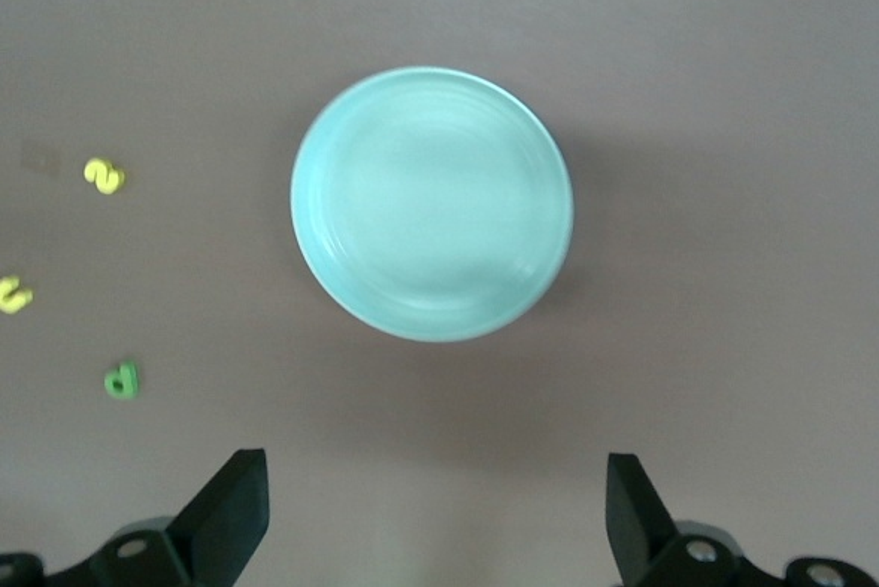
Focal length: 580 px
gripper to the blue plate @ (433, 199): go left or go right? left
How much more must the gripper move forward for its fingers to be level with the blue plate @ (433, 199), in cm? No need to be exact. 27
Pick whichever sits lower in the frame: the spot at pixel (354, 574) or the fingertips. the spot at pixel (354, 574)
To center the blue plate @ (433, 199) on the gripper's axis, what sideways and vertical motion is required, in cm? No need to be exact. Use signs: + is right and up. (-2, 7)
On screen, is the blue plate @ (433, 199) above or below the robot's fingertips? above
